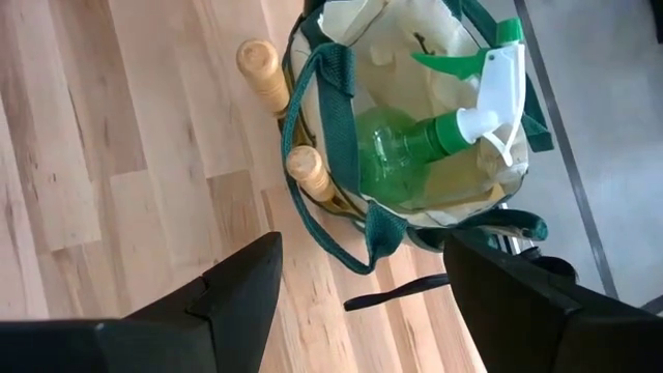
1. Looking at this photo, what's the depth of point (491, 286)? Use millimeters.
80 mm
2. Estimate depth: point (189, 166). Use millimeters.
297 mm
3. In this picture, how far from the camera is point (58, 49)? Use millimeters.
278 mm
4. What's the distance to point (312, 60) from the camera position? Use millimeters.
201 mm
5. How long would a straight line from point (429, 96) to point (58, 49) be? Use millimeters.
308 mm
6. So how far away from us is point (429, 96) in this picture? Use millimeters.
251 mm
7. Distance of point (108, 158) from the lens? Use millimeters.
278 mm
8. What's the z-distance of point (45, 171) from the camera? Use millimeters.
263 mm
